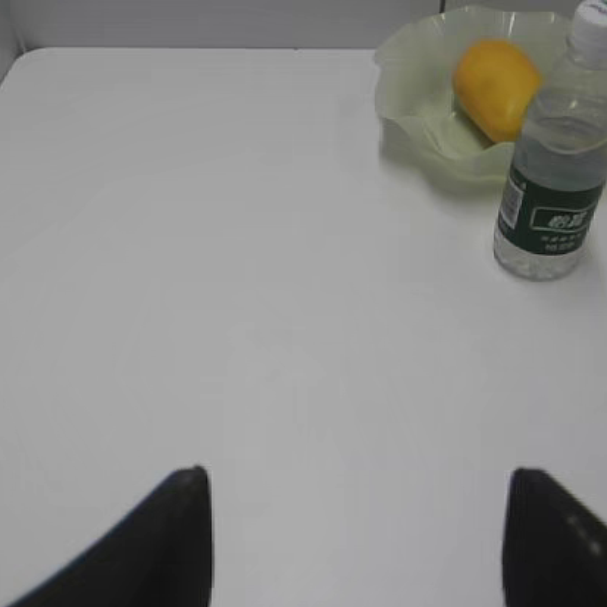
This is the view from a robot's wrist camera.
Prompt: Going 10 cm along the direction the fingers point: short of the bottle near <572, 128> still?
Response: yep

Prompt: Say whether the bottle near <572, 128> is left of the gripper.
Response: nope

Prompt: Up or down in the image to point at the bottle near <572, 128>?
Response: up

